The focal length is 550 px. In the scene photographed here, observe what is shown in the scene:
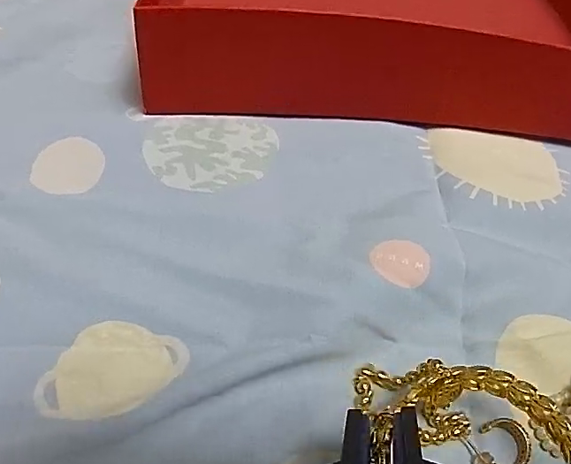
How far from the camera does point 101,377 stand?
145 mm

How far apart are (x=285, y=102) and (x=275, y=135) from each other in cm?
1.5

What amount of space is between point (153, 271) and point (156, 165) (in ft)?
0.15

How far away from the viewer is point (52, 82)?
0.23 metres

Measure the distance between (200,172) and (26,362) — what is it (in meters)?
0.09

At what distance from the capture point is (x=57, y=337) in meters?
0.15

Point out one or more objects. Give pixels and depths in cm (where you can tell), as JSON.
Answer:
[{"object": "red box", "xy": [410, 79], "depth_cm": 20.5}, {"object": "gold chain bracelet", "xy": [472, 384]}, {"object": "small hoop earring", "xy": [507, 446]}]

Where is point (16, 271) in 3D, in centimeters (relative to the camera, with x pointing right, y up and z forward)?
(-8.9, -1.0, 16.4)

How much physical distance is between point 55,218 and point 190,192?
4.9 centimetres

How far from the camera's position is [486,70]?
199 millimetres

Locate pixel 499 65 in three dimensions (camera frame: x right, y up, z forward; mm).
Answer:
(81, 67, 196)

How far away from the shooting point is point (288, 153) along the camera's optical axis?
8.12 inches

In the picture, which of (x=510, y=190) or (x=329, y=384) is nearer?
(x=329, y=384)

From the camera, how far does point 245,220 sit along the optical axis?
18.4 centimetres

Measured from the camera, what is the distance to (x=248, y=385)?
147 millimetres

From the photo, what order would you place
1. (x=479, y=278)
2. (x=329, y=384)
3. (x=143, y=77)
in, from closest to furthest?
(x=329, y=384), (x=479, y=278), (x=143, y=77)

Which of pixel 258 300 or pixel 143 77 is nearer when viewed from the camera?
pixel 258 300

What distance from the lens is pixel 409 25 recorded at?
0.18m
